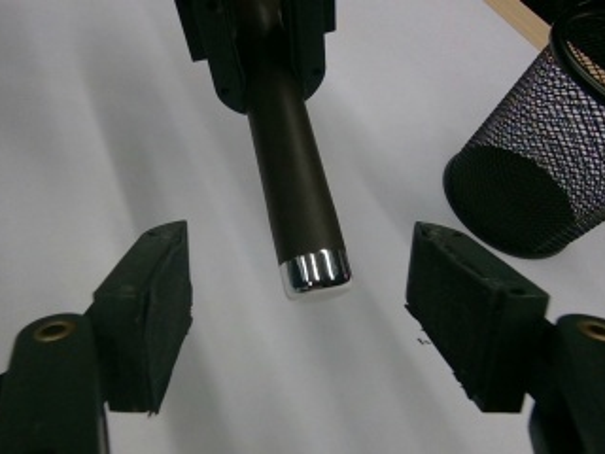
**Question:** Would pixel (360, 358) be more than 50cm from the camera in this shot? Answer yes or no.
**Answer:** No.

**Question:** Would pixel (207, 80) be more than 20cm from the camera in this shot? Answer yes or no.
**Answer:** Yes.

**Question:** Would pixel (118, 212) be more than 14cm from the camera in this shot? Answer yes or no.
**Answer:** Yes.

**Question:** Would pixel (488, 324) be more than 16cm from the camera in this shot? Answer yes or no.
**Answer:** No.

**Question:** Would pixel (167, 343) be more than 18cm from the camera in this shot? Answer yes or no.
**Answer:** No.

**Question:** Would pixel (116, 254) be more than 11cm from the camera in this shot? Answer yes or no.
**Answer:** Yes.

